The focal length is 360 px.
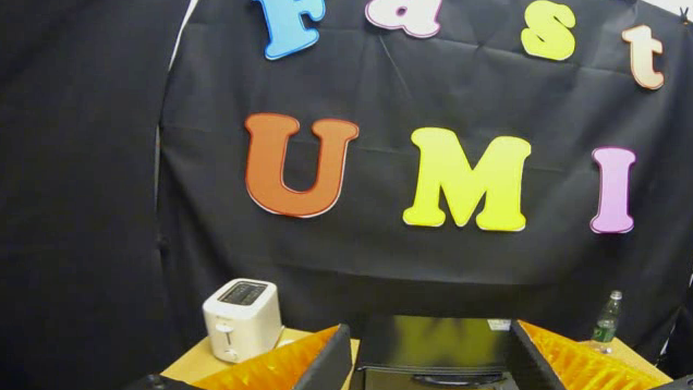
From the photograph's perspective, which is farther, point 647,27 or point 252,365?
point 647,27

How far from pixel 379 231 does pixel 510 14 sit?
0.802 meters

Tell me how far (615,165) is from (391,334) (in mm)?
825

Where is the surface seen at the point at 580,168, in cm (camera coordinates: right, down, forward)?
(65.0, -8.3, 81.6)

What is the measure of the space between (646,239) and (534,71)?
71.3 centimetres

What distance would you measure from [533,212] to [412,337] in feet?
1.843

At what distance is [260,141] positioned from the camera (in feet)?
3.021

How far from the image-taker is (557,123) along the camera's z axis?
2.674 ft

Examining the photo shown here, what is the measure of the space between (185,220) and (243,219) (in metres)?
0.186

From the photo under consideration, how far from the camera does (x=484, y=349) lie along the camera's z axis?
481mm

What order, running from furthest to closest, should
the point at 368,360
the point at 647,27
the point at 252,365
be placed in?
the point at 647,27 > the point at 368,360 > the point at 252,365

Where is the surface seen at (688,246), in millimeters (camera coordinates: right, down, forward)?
(1135, 231, 747)

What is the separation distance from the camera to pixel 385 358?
461 mm

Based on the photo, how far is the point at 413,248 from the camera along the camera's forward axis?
904 millimetres

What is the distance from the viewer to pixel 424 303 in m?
0.901

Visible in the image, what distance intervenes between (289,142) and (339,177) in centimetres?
17.3

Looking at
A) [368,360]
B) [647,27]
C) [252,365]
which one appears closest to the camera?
[252,365]

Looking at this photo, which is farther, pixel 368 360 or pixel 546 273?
pixel 546 273

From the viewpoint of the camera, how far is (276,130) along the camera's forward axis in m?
0.915

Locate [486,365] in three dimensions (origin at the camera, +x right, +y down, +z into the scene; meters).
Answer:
(0.188, 0.292, 0.429)

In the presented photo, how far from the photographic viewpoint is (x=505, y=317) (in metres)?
0.874

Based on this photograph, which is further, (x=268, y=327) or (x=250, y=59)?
(x=250, y=59)

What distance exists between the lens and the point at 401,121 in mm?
886
